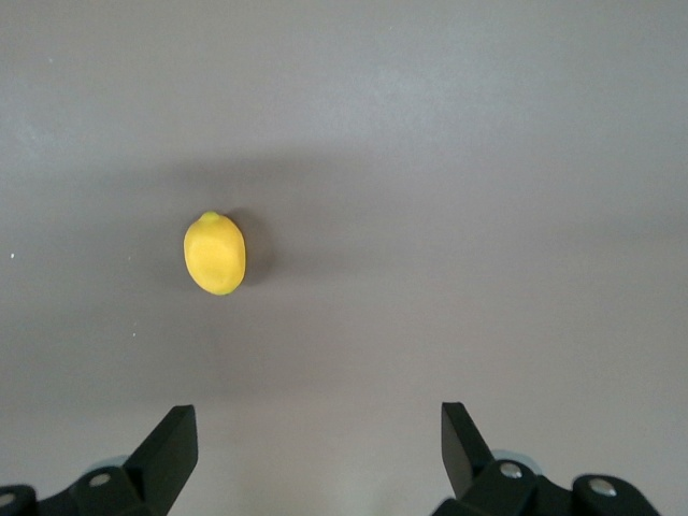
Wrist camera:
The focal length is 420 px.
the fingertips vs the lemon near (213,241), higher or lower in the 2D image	lower
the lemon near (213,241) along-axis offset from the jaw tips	266 millimeters
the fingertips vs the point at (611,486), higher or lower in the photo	higher
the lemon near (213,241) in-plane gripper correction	122 millimeters left, 48 millimeters up
